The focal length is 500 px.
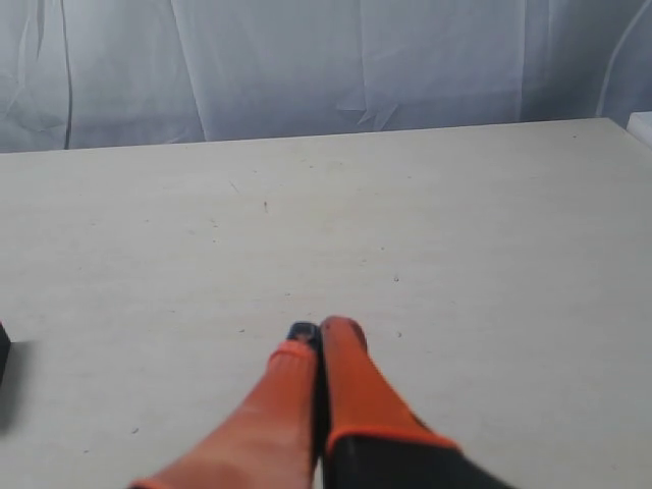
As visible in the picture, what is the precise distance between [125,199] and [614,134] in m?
0.584

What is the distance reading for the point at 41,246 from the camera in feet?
1.613

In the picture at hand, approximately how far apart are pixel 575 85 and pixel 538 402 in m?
0.551

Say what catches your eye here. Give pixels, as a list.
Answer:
- box (2, 358)

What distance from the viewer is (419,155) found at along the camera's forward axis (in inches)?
23.91

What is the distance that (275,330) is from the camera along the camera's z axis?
0.374 m

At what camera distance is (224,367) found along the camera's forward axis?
347 mm

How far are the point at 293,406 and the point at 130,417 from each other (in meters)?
0.282

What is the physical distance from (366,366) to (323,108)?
0.665 m

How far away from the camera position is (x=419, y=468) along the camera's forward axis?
6.4 cm

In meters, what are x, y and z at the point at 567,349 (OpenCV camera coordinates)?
(0.165, 0.086, 0.343)

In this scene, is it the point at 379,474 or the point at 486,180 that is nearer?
the point at 379,474

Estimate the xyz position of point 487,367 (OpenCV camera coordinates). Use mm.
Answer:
(108, 95, 334)

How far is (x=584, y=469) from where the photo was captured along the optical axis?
27.3cm

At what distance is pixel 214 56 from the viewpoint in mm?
696

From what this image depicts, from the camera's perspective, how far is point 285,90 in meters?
0.718

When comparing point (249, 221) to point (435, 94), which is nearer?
point (249, 221)

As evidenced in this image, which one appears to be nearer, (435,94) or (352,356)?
(352,356)
